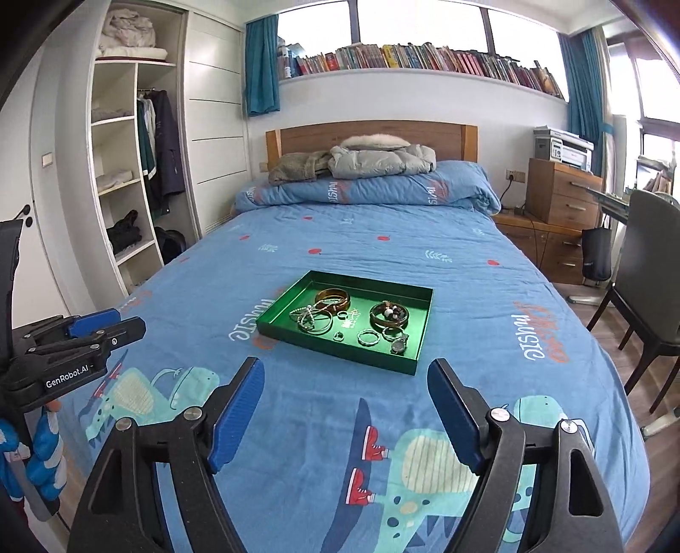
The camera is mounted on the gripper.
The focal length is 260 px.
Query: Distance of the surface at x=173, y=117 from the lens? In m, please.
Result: 1.083 metres from the camera.
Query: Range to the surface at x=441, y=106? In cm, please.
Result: 143.1 centimetres, roughly.
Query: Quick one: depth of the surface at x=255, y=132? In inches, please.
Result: The camera is 69.9 inches from the surface at x=255, y=132.
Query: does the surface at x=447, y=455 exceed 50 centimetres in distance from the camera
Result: No
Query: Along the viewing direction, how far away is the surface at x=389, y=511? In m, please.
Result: I'd say 0.213 metres.
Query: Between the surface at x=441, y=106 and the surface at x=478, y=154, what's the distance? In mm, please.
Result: Best guess: 439 millimetres.
